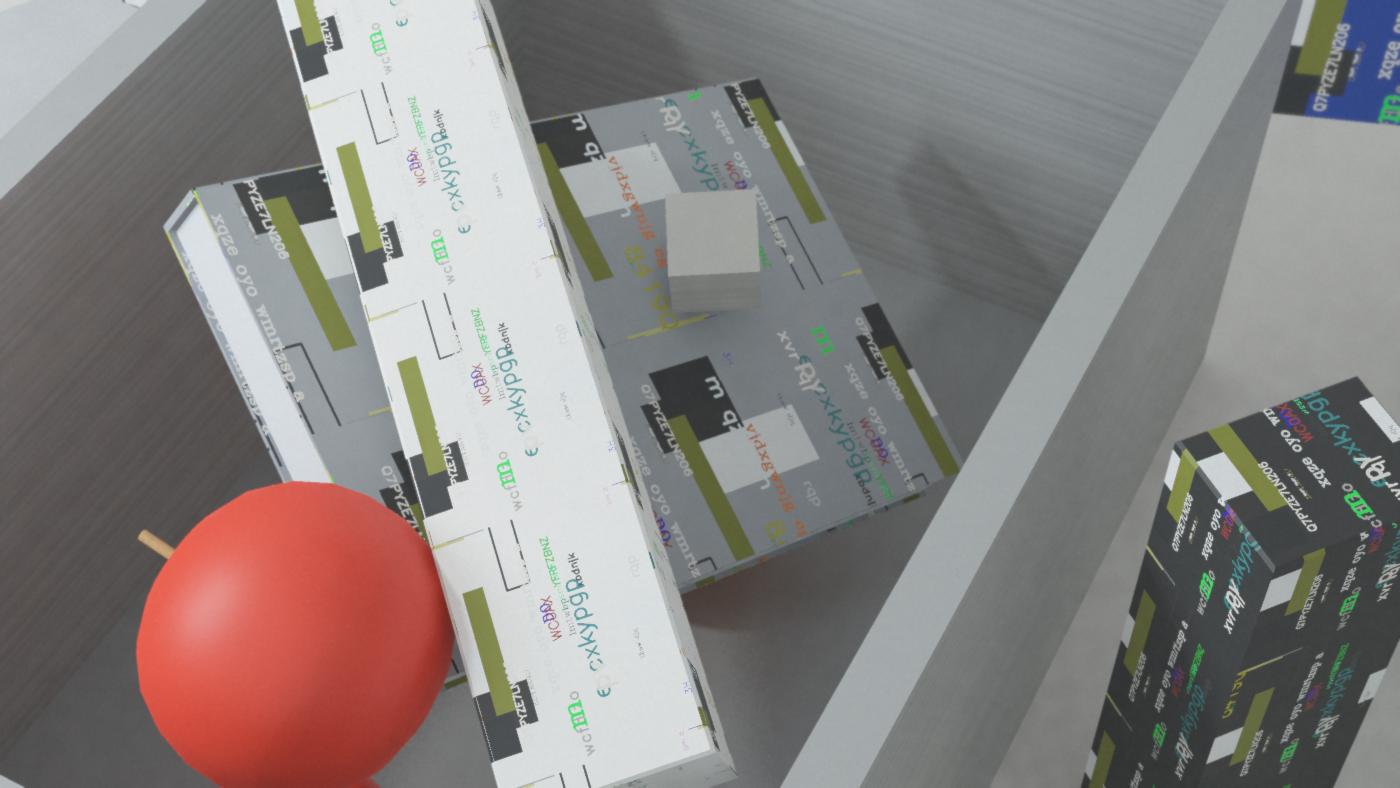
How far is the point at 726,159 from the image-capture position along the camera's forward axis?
617mm

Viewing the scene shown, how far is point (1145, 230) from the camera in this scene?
51.8 centimetres

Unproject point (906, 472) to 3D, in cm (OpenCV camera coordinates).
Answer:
(5.6, 2.1, 60.3)

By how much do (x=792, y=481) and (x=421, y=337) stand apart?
138 millimetres

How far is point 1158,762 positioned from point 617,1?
325 millimetres

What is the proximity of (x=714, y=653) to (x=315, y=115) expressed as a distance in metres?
0.219

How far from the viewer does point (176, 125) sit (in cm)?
57.8

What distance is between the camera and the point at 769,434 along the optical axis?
581 mm

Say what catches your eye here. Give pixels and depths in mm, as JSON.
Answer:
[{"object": "cube", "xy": [713, 251], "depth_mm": 561}]

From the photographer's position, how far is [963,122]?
26.73 inches

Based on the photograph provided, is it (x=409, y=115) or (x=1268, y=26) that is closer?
(x=409, y=115)

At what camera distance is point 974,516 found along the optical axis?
0.463m

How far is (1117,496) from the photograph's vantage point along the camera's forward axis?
0.638 metres

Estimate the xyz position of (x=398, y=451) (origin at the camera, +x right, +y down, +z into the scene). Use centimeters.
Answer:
(-7.0, 1.3, 51.4)

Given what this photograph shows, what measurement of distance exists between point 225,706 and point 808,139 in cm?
34.2

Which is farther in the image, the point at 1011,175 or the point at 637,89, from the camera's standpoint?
the point at 637,89

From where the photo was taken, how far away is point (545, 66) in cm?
75.4

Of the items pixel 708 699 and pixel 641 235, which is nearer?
pixel 708 699
